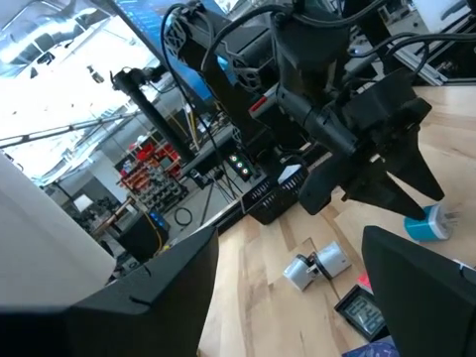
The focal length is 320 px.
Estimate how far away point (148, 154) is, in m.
4.053
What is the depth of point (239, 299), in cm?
48.7
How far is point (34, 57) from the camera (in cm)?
342.1
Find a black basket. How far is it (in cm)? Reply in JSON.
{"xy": [272, 197], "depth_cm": 61.6}
